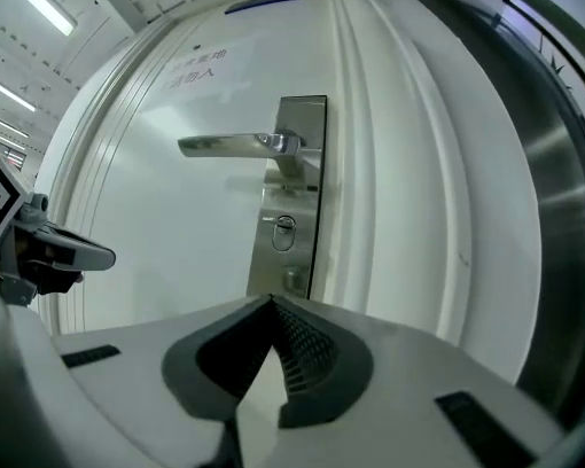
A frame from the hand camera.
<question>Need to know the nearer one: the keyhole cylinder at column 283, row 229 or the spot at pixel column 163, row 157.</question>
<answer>The keyhole cylinder at column 283, row 229.</answer>
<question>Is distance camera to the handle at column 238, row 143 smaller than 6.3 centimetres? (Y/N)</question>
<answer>N.</answer>
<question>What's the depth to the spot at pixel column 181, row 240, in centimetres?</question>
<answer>21.7 centimetres.</answer>
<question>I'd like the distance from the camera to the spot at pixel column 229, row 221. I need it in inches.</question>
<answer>8.3 inches.</answer>
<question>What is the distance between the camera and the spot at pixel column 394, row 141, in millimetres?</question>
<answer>153 millimetres.</answer>
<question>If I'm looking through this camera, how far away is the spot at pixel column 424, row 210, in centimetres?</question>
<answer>13.7 centimetres.</answer>
